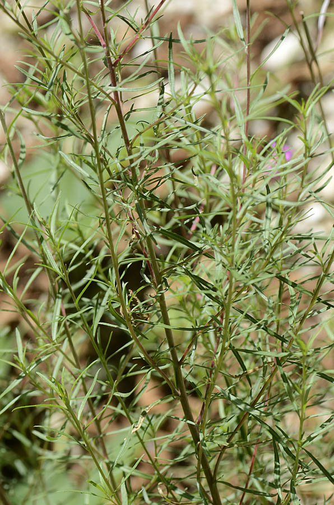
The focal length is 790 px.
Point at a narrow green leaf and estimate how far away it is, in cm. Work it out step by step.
Pixel: (171, 67)
Edges: (170, 32), (173, 97)
Size in the image = √((173 - 170)² + (97 - 32)²) = 65 px
Physical size ≈ 2.6 cm
Distance = focal length × physical size / size in the image = 790 × 2.6 / 65 = 31.6 cm
